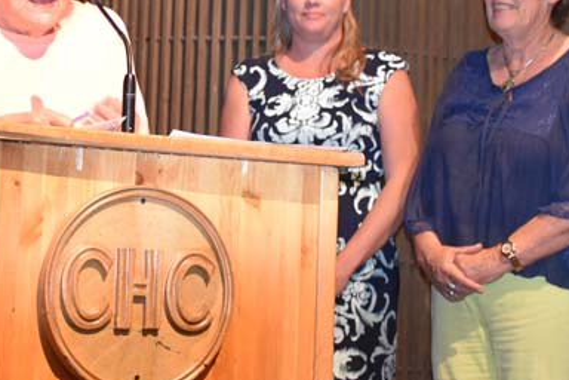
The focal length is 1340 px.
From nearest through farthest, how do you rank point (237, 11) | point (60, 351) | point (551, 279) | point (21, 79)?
1. point (60, 351)
2. point (21, 79)
3. point (551, 279)
4. point (237, 11)

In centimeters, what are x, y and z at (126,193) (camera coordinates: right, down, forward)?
(-21, 1, 181)

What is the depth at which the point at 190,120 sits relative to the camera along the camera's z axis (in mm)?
4283

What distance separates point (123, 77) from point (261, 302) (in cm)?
55

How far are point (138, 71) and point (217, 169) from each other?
2472mm

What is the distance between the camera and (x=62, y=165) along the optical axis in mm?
1788

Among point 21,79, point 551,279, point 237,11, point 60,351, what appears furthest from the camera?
point 237,11

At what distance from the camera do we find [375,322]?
9.87 feet

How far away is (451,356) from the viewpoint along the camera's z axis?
9.20 feet

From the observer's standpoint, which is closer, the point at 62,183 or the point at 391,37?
the point at 62,183

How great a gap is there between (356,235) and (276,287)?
1.01 metres

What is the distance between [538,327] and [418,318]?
5.72ft

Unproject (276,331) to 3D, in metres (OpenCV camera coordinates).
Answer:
(-0.01, 0.20, 1.93)

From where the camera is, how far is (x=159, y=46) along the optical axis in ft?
14.2

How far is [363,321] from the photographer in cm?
300

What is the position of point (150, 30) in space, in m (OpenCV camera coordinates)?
(-0.44, -0.52, 4.34)

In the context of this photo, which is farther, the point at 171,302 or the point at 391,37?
the point at 391,37

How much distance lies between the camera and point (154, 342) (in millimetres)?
1813

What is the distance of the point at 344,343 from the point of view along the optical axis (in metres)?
2.99

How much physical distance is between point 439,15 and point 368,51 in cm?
137

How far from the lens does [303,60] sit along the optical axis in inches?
122

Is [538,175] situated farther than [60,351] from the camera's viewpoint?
Yes

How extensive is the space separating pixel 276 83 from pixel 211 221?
122 cm
